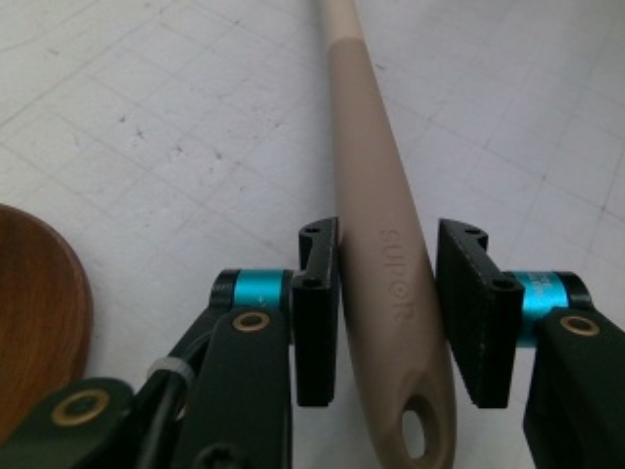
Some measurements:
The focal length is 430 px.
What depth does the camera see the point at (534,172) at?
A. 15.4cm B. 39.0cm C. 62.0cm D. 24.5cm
A
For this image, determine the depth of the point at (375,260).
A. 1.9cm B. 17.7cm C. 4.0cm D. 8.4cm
D
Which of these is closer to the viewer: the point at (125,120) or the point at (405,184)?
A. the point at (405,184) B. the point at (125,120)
A
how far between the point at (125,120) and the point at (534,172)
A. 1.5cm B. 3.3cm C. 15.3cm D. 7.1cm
C
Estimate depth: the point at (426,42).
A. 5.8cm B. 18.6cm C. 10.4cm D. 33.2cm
B
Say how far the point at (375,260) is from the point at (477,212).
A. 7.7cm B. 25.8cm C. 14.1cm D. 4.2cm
A
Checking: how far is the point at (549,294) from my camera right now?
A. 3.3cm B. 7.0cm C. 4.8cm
B
